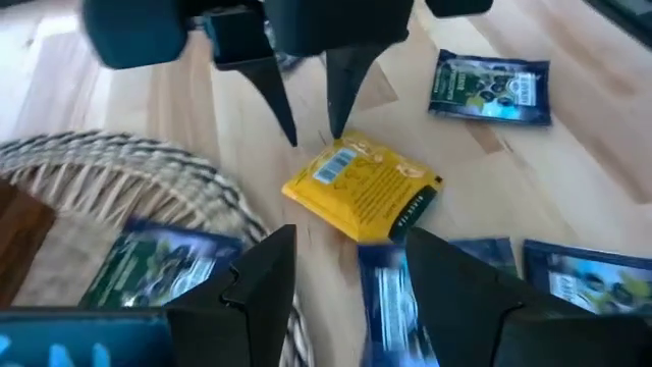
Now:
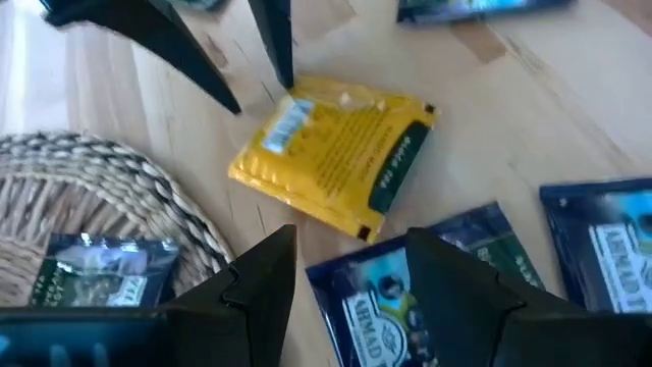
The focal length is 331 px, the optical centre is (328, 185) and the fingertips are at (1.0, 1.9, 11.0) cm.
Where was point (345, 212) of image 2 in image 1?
[372, 237]
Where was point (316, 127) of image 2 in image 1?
[356, 173]
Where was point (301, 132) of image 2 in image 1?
[344, 173]
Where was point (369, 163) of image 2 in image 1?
[392, 207]
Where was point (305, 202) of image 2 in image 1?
[343, 224]
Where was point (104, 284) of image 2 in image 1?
[174, 263]
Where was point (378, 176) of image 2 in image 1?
[397, 218]
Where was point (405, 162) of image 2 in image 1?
[417, 212]
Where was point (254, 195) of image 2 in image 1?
[304, 212]
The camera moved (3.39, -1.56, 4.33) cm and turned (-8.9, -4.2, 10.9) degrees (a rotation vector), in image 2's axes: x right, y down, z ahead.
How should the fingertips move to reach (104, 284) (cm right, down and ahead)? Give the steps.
In image 1: (174, 263)
Lens distortion: small
Corrected for the turn = (174, 263) rotated by (8.9, 4.2, -10.9) degrees = (218, 233)
Disparity in x = 218 - 104 = 114 px
Pixels from centre = 218 - 328 = -110 px
Depth = (focal length * move right - pixels from centre * move ahead) / disparity = (331 * 3.39 - (-110) * 4.33) / 114 = (1122.09 - (-476.3)) / 114 = 1598.39 / 114 = 14.0 cm
Right of the camera ≈ -9.6 cm
Down from the camera ≈ 4.3 cm
Offset = (right, down, depth) - fingertips = (-9.6, 4.3, 14.0) - (1.0, 1.9, 11.0) = (-10.6, 2.4, 3.0) cm
Would the fingertips close on that exact spot? no
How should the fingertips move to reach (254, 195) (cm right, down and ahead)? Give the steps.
In image 1: (304, 212)
Lens distortion: small
Corrected for the turn = (304, 212) rotated by (8.9, 4.2, -10.9) degrees = (329, 163)
Disparity in x = 329 - 254 = 75 px
Pixels from centre = 329 - 328 = 1 px
Depth = (focal length * move right - pixels from centre * move ahead) / disparity = (331 * 3.39 - 1 * 4.33) / 75 = (1122.09 - 4.33) / 75 = 1117.76 / 75 = 14.9 cm
Right of the camera = (x - centre x) * depth / focal length = (254 - 328) * 14.9 / 331 = -3.3 cm
Down from the camera = (y - centre y) * depth / focal length = (195 - 185) * 14.9 / 331 = 0.5 cm
Offset = (right, down, depth) - fingertips = (-3.3, 0.5, 14.9) - (1.0, 1.9, 11.0) = (-4.3, -1.4, 3.9) cm
Would the fingertips close on that exact spot? no
